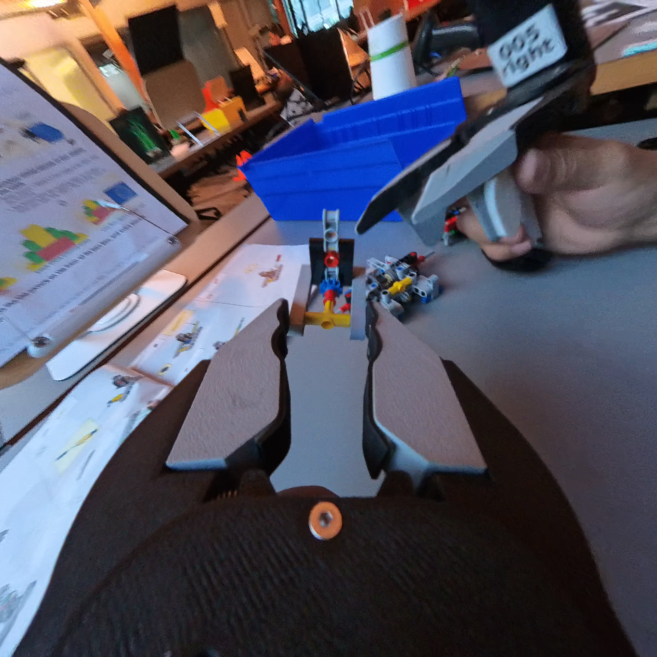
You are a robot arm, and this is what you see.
Looking from the camera, how much further away is pixel <319, 276> than pixel <277, 581> (millimeters)? Digits only.
112
Identify the one closer to the camera: pixel <117, 41> or pixel <480, 173>.
pixel <480, 173>
what is distance of pixel <196, 455> to the camera
[millimeters] Digits only.
64
